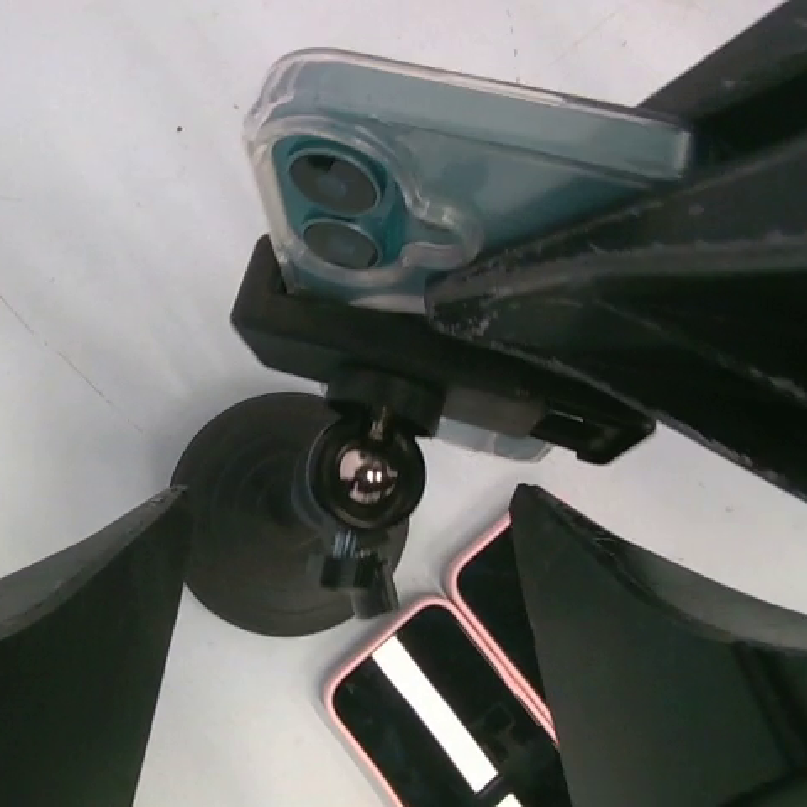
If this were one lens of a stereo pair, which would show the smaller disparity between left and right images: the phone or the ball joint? the ball joint
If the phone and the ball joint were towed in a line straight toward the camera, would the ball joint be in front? no
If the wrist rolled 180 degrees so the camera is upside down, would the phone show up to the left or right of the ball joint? left
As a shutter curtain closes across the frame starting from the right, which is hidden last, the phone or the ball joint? the ball joint
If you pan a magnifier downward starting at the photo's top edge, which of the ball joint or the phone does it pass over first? the phone
